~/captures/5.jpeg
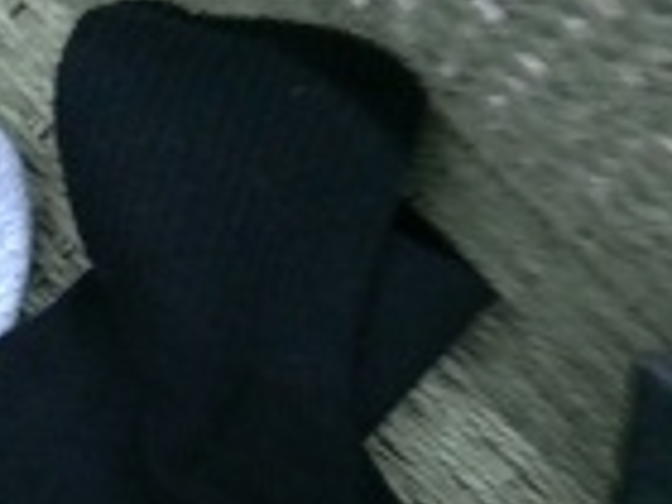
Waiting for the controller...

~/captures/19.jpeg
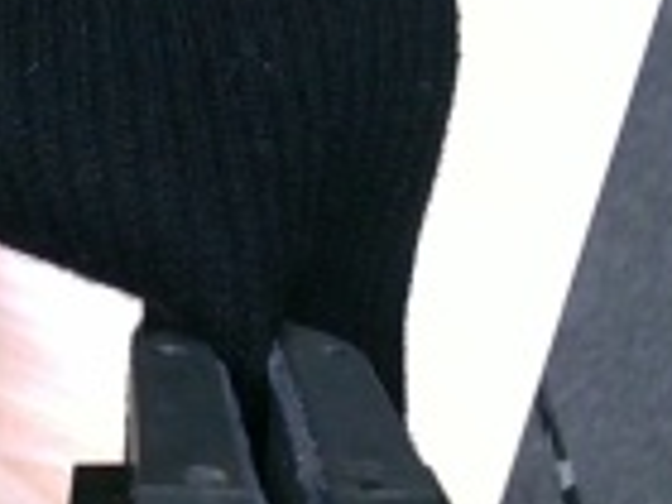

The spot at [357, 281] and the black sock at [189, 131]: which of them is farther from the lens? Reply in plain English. The spot at [357, 281] is deeper.
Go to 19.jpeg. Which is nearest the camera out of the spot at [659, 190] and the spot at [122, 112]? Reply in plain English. The spot at [122, 112] is nearer.
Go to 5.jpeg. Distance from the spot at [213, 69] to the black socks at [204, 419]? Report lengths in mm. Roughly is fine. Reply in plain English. 69 mm
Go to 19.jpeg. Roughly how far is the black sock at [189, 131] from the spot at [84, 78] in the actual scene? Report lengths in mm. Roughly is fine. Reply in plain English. Somewhere around 12 mm.
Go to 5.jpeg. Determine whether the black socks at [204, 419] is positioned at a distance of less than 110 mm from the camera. No
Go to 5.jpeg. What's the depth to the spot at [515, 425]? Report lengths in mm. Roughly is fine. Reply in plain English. 245 mm from the camera.
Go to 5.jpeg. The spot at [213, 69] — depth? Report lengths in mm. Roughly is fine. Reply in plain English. Estimated at 205 mm.
